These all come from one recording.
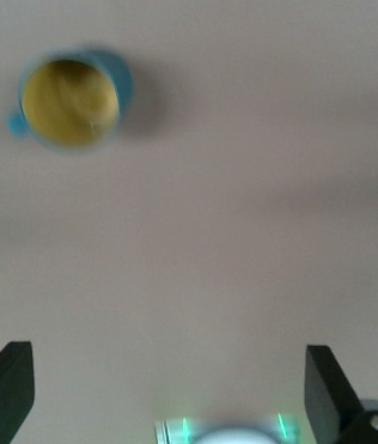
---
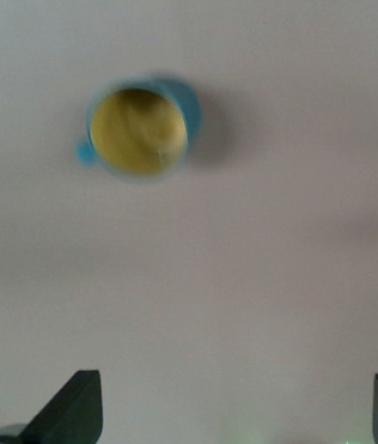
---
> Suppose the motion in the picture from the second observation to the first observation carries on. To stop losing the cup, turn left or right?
left
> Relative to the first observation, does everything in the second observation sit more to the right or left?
right
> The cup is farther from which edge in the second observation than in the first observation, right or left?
left
